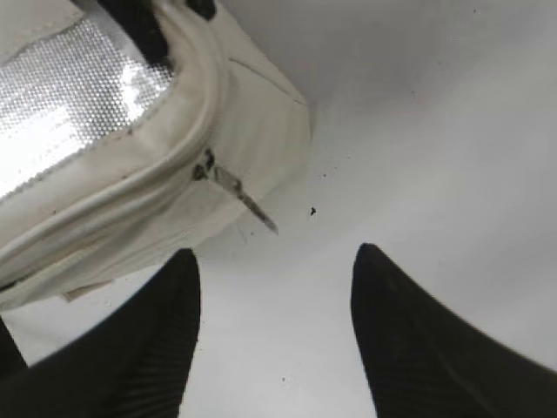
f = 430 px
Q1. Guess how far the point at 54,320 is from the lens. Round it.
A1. Somewhere near 26 cm.

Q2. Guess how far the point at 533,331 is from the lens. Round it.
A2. Somewhere near 21 cm.

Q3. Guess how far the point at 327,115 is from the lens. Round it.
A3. Somewhere near 23 cm.

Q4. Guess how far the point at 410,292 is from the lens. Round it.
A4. Somewhere near 9 cm.

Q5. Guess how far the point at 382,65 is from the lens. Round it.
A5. Somewhere near 23 cm.

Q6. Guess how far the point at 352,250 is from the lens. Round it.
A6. Somewhere near 23 cm.

